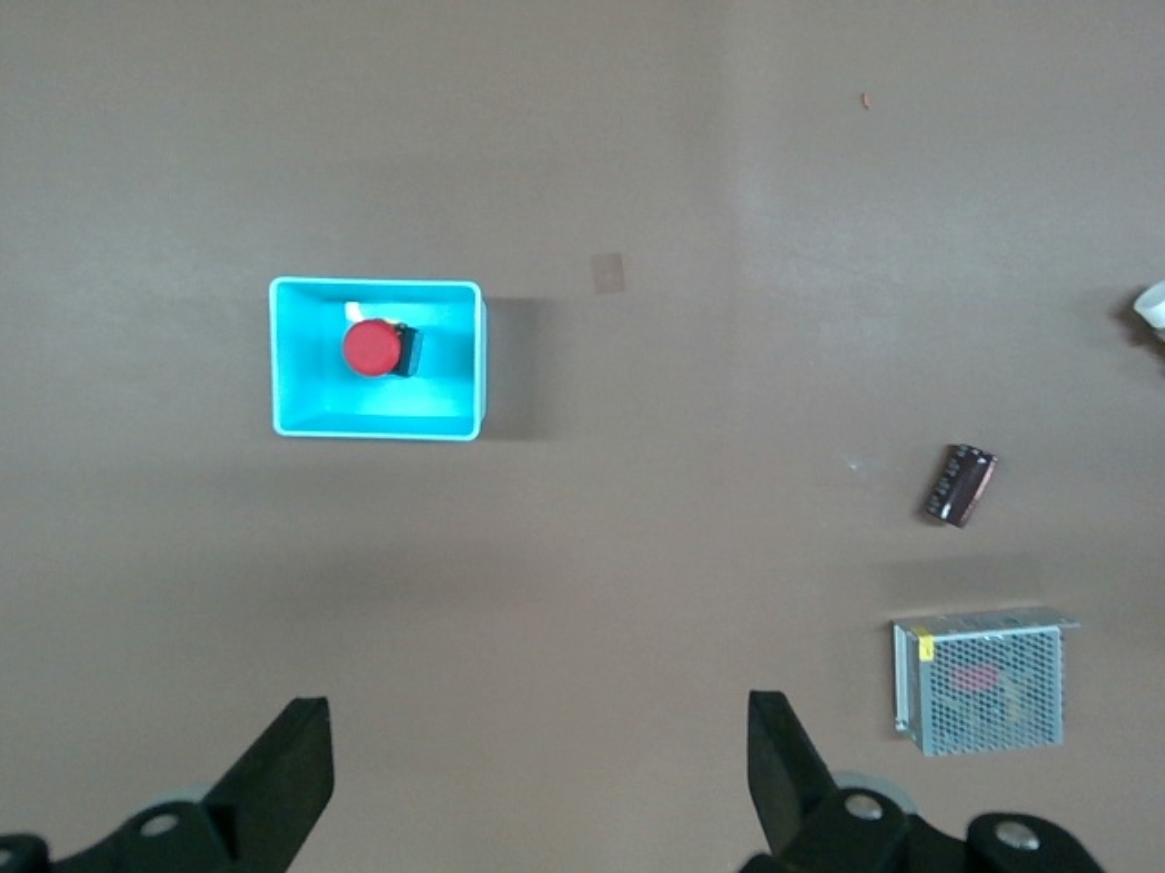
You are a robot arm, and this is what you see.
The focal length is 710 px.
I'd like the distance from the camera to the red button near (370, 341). 46.9 cm
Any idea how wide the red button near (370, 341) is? 3.9 cm
